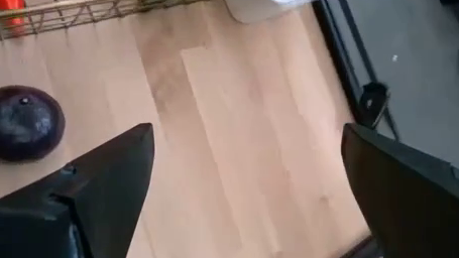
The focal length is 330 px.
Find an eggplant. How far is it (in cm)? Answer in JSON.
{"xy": [13, 122], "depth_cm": 24.6}
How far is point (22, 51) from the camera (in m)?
0.307
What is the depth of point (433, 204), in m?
0.070
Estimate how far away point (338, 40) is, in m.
0.499
